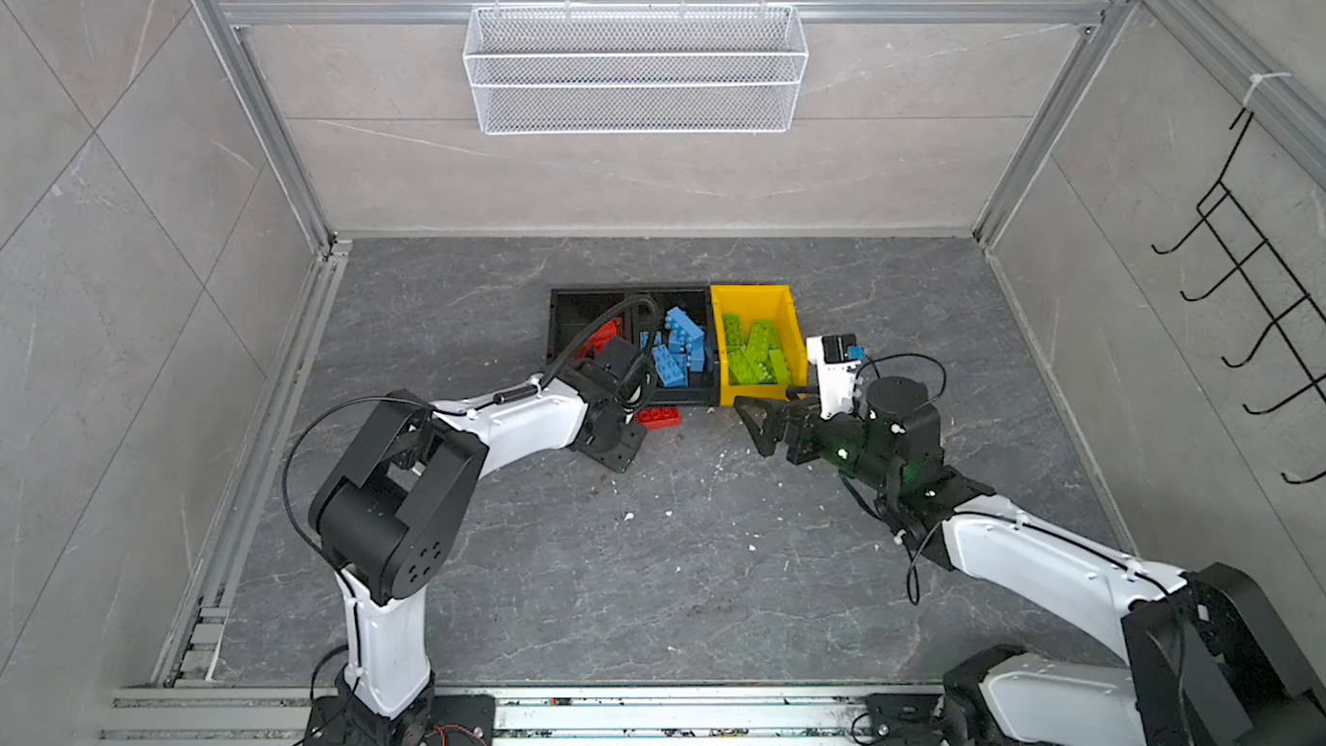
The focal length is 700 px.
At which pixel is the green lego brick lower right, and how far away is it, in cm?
(781, 365), 101.9 cm
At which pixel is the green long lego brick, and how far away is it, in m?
(762, 335), 1.055 m
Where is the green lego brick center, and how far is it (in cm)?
(749, 364), 103.4 cm
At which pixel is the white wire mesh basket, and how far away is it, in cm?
(528, 77), 90.3 cm
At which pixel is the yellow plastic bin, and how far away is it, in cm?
(776, 305), 107.3 cm
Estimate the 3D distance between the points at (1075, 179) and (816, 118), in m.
0.40
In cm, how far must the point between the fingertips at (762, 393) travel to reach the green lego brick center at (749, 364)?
17.7
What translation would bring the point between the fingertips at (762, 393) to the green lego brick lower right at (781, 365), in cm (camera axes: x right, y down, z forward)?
6.0, -1.8, 16.0
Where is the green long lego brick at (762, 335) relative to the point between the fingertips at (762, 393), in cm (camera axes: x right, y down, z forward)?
3.9, -6.1, 19.6
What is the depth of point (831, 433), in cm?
75.4
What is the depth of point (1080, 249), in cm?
104.0
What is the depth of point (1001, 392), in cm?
103.8
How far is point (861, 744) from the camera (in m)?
0.74
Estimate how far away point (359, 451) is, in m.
0.52
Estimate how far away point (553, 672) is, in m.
0.79
